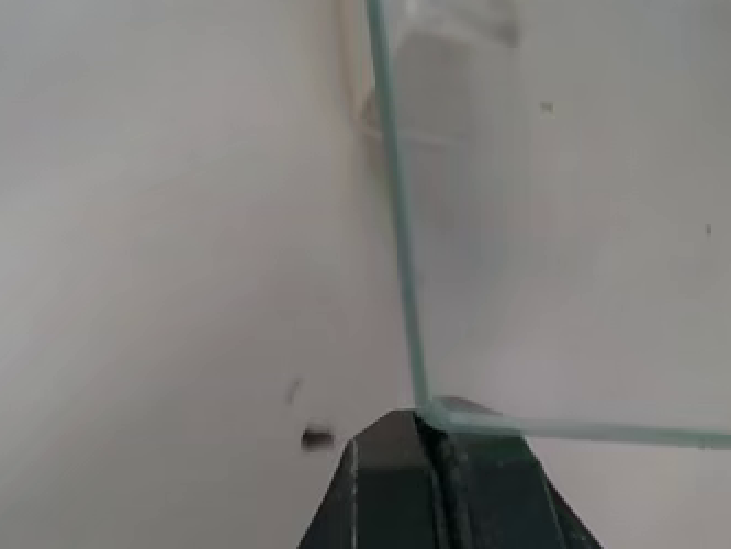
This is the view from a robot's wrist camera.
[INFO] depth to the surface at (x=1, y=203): 12.2 cm
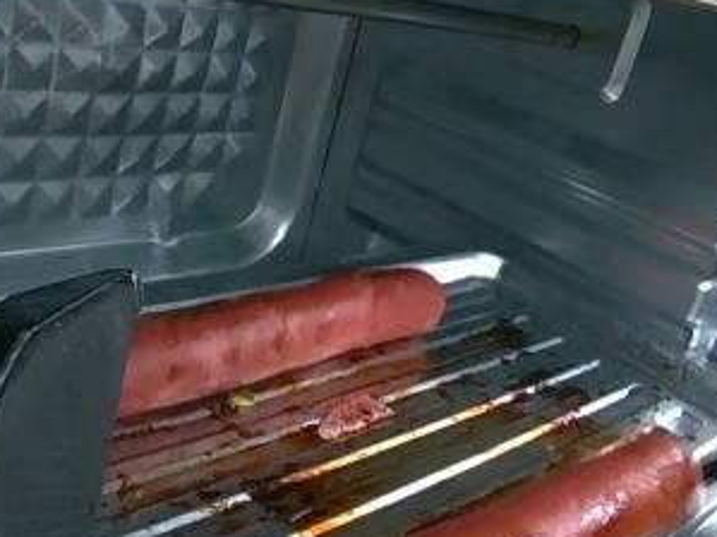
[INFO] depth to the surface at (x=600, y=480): 23.1 cm
